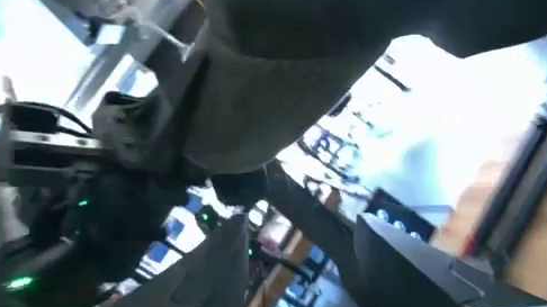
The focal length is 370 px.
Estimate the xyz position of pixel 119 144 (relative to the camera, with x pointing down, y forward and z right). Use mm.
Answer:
(-6, 243, -102)

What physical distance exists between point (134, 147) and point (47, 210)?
0.085 meters

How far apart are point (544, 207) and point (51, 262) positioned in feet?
1.798

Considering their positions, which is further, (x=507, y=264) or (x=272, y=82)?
(x=507, y=264)

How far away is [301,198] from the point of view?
498 millimetres

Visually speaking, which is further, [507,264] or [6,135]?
[507,264]

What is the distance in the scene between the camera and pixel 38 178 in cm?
21.7

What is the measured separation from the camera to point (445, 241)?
23.15 inches

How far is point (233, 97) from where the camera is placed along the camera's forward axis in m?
0.237

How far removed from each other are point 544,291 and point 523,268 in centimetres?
4.7

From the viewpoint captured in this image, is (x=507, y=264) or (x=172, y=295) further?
(x=507, y=264)

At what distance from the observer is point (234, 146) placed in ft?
0.822

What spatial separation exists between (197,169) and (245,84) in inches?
2.98

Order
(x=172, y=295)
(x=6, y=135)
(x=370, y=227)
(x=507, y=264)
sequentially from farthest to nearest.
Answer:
1. (x=507, y=264)
2. (x=6, y=135)
3. (x=370, y=227)
4. (x=172, y=295)

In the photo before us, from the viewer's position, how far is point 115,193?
0.825 ft

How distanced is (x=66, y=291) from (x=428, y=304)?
25.2 cm

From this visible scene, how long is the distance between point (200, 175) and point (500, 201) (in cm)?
45.6

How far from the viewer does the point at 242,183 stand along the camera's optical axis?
0.988ft

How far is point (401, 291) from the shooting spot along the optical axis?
7.7 centimetres

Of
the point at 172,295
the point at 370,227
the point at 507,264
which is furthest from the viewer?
the point at 507,264

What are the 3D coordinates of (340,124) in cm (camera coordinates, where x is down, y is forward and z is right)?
(-32.8, 418.6, 76.2)

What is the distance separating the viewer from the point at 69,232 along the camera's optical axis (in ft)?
0.841

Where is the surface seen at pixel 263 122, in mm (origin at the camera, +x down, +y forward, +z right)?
(-20, 241, -6)
